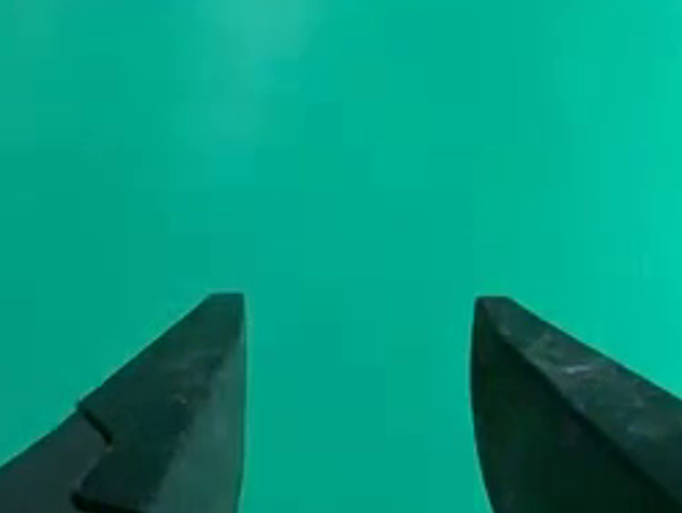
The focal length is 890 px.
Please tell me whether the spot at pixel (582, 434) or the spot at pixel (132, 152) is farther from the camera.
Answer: the spot at pixel (132, 152)
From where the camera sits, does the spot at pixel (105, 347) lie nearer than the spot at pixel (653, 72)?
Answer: yes
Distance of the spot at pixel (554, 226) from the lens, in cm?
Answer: 26.1 cm
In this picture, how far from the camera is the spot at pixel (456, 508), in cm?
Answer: 22.3 cm
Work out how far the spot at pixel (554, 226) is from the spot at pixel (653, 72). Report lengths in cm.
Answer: 7.2 cm
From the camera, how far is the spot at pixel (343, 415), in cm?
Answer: 22.6 cm
